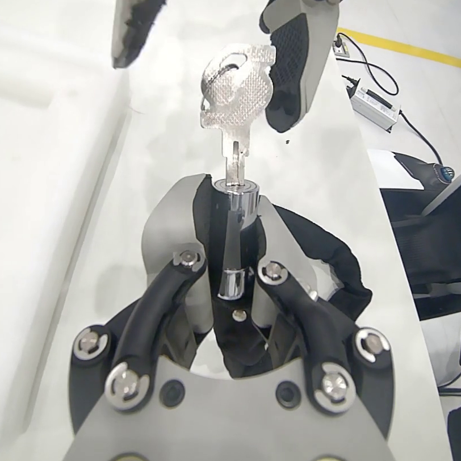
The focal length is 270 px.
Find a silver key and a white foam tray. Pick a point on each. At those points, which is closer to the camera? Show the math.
Silver key: at (237, 88), depth ≈ 9.9 cm
White foam tray: at (0, 123), depth ≈ 20.3 cm
Depths: 9.9 < 20.3
Closer to the camera: silver key
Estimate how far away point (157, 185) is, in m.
0.26
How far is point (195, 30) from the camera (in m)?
0.36
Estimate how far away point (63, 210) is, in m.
0.19
